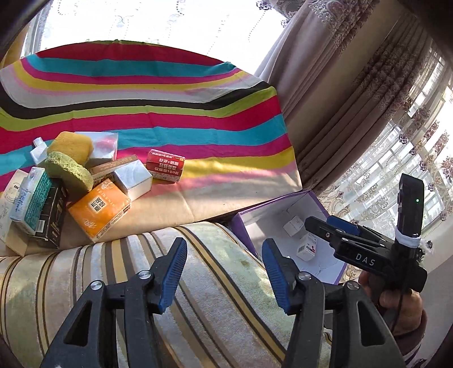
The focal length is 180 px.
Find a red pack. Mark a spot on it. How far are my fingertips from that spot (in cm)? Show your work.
Where the fingertips would meet: at (223, 241), depth ≈ 13.1 cm
Red pack: at (165, 166), depth ≈ 23.9 cm
Forward = object depth - fingertip depth = 23.9 - 13.1 = 10.8 cm
Right of the fingertips ≈ -8.2 cm
Down from the fingertips ≈ -7.7 cm
Total distance = sqrt(forward^2 + right^2 + down^2) = sqrt(10.8^2 + (-8.2)^2 + (-7.7)^2) = 15.6 cm
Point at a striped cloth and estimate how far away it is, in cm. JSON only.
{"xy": [158, 93], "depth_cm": 44.5}
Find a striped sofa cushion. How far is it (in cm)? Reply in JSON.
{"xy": [212, 283], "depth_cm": 13.5}
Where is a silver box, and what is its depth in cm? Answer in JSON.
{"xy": [133, 176], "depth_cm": 20.9}
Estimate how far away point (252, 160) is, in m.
0.421
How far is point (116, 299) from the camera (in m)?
0.061
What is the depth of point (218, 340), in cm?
9.1
